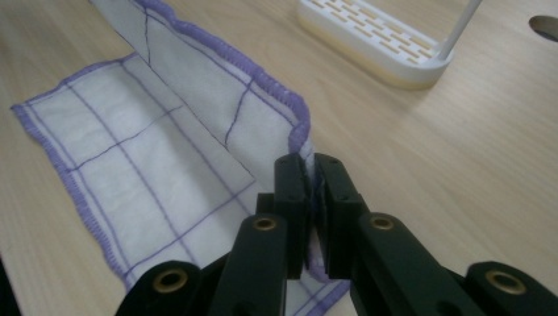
Quick sanity check: the point at 115,294 more than 0.09 m out from the camera? (yes/no) Yes.
How much more distant from the viewpoint is the point at 534,77 than the point at 416,246? In meters, please. 0.209 m.
Work out how far the rack @ 375,42 is from the camera's viewpoint. In meters, please. 0.251 m.
